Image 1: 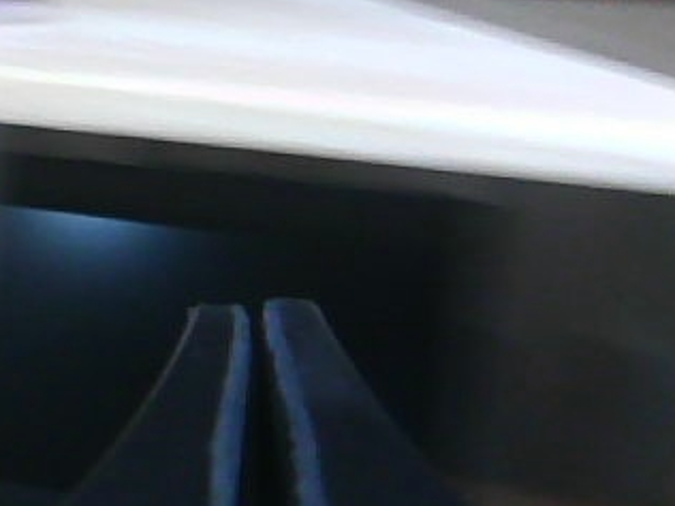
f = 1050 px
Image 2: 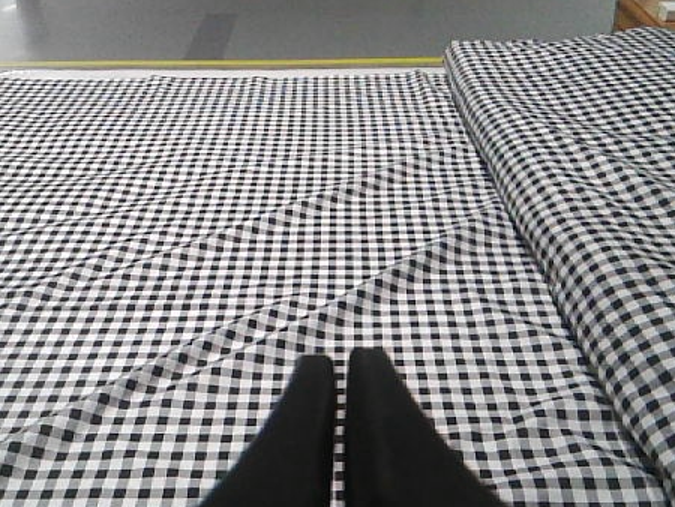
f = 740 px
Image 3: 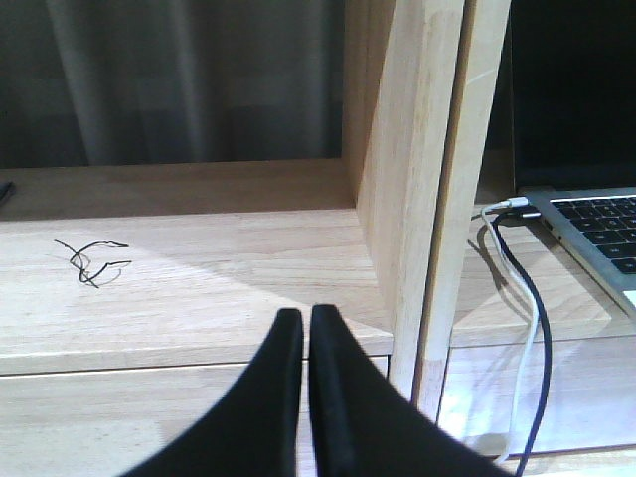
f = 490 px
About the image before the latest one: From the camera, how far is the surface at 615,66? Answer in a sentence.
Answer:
I'd estimate 1.267 meters.
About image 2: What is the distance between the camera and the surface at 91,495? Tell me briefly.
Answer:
0.604 meters or so.
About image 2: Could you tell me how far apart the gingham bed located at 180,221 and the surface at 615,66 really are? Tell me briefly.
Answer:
Around 0.805 meters.
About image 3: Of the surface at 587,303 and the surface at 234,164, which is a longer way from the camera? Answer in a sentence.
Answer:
That's the surface at 234,164.
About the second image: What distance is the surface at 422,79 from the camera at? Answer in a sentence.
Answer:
The surface at 422,79 sits about 1.449 meters away.
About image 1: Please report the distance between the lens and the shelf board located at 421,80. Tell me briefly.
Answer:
Depth: 0.355 meters.
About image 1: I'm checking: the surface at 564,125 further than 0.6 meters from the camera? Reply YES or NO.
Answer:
NO
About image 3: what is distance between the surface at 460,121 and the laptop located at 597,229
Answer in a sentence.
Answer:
It comes to 0.246 meters.
